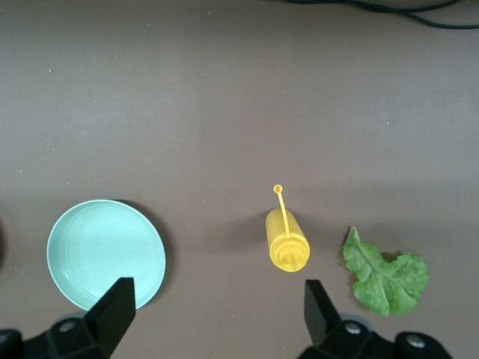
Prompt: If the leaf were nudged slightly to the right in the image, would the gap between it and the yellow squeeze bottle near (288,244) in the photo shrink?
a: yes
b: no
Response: b

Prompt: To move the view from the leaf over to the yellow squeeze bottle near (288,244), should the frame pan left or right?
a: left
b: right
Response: a

